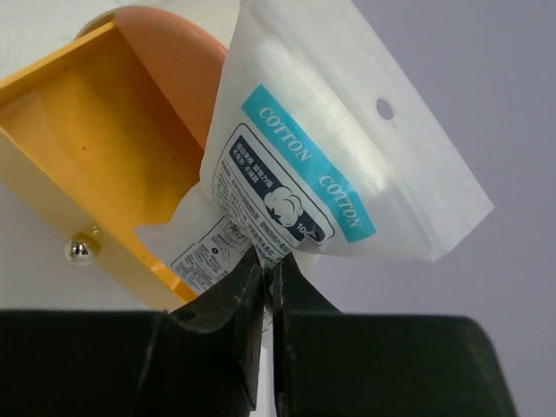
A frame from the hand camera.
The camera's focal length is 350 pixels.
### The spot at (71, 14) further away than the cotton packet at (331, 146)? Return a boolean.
true

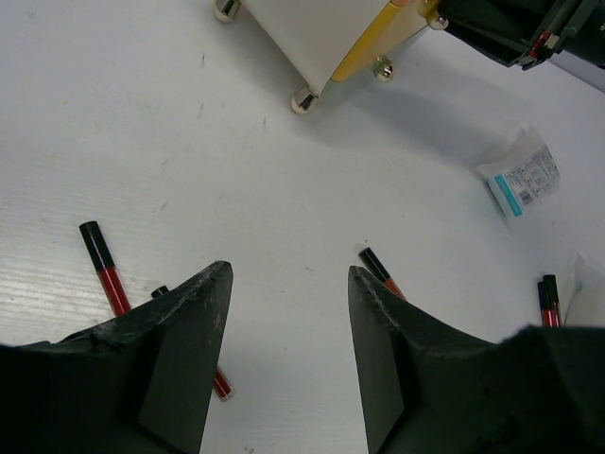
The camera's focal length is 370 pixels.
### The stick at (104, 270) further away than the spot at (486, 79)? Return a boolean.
false

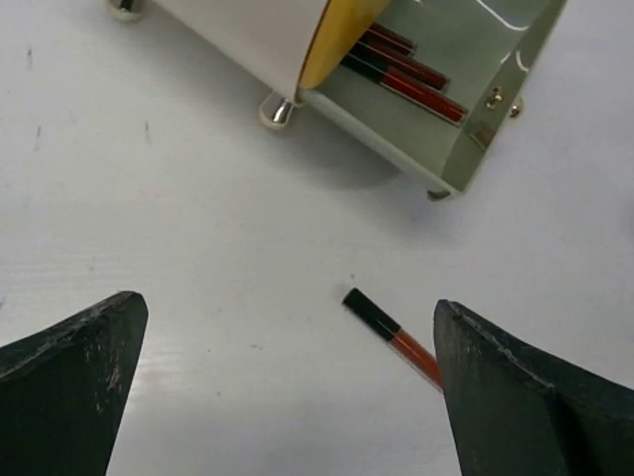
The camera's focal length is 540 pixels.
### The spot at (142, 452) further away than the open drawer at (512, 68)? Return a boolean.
false

